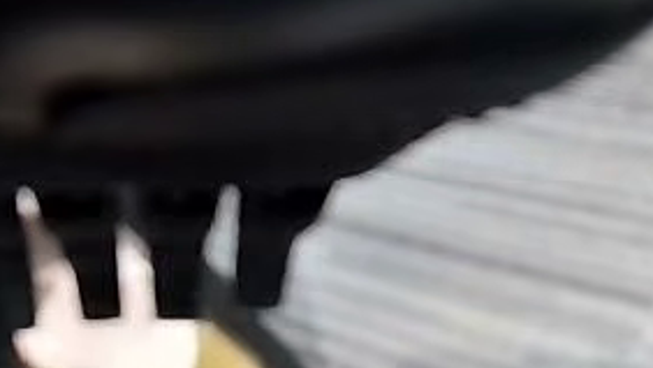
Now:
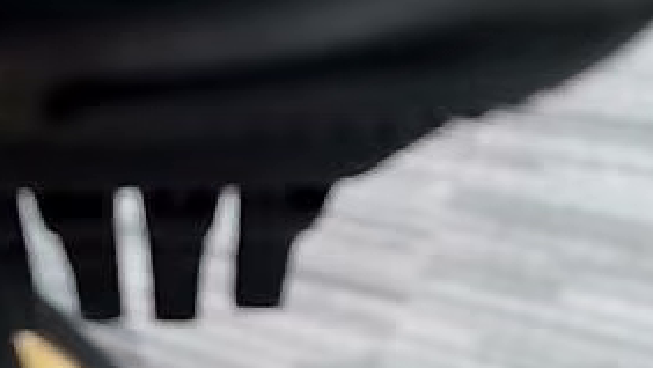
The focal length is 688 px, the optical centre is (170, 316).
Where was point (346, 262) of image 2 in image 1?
[576, 257]
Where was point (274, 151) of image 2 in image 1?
on the gripper
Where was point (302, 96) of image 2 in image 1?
on the gripper
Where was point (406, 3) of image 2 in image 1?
on the gripper
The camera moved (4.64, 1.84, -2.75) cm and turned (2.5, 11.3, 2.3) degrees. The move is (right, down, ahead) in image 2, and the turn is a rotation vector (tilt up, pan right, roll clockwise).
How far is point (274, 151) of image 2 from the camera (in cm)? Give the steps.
Match in image 1: it moves with the camera, so can't triangulate
Estimated depth ~ 6.6 cm
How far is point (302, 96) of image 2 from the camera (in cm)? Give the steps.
Match in image 1: it moves with the camera, so can't triangulate
Estimated depth ~ 5.8 cm
